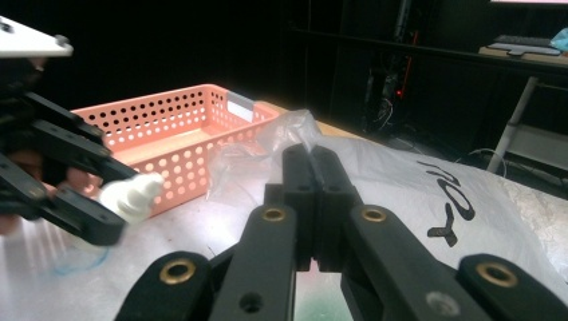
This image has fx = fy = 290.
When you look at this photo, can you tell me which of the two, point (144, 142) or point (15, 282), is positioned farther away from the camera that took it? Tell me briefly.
Of the two, point (144, 142) and point (15, 282), the farther is point (144, 142).
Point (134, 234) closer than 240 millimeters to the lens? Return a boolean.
false
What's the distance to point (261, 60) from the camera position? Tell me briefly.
Point (261, 60) sits 1384 millimeters from the camera.
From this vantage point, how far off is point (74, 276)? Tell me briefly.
The camera sees point (74, 276) at a depth of 275 millimeters.
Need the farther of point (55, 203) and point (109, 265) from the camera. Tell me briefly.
Between point (55, 203) and point (109, 265), the object deeper in the scene is point (109, 265).
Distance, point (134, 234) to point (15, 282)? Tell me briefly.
The distance separating point (134, 234) and point (15, 282) is roughly 103 millimeters.
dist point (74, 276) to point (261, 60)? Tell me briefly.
The distance separating point (74, 276) and point (261, 60) is roughly 1257 millimeters.
